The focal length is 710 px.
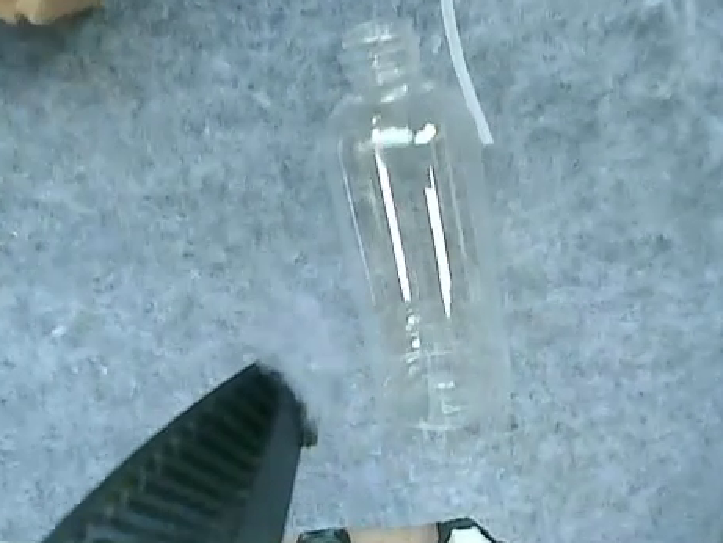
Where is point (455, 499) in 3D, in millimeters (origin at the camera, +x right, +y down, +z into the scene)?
(33, 80, 253)

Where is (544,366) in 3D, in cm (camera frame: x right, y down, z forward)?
(5.8, 3.0, 22.7)

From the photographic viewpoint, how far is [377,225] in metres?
0.210

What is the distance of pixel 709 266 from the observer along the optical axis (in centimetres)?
20.9

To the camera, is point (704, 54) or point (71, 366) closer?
point (704, 54)

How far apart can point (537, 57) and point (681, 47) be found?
36mm

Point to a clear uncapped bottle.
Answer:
(417, 281)

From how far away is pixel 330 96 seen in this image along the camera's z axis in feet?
0.636

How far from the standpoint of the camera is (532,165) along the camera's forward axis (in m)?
0.199

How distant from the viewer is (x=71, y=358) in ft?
0.776

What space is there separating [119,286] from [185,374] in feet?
0.121

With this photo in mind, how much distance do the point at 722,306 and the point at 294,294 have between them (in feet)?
0.421

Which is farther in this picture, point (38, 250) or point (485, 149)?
point (38, 250)

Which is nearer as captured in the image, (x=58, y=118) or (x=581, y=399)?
(x=58, y=118)

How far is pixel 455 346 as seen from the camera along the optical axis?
0.226 m

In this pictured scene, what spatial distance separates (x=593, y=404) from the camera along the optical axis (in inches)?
9.15

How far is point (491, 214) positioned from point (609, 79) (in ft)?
0.156

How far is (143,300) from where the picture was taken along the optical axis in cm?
22.5
